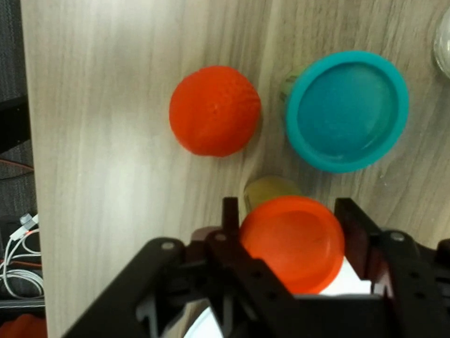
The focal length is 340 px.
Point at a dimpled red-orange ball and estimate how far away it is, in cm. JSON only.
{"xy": [214, 102], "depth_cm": 14.9}
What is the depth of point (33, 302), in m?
1.41
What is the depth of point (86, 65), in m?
0.18
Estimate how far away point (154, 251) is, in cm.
11.4
